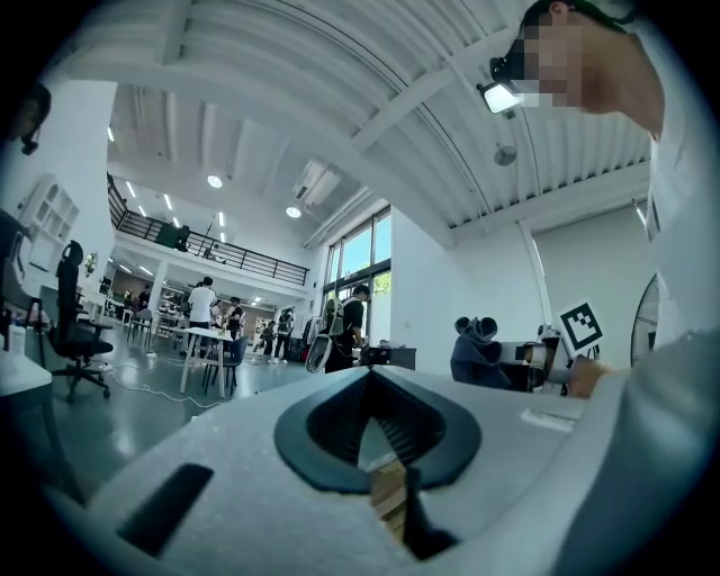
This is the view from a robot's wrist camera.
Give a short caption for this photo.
Fisheye view of a busy, high-ceilinged workspace
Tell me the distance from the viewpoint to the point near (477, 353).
about 18cm
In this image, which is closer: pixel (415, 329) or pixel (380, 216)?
pixel (415, 329)
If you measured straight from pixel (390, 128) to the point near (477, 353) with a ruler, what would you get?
about 175cm
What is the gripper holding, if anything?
Unclear; a brownish, pointed object is at the gripper
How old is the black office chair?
Can't tell from the photo
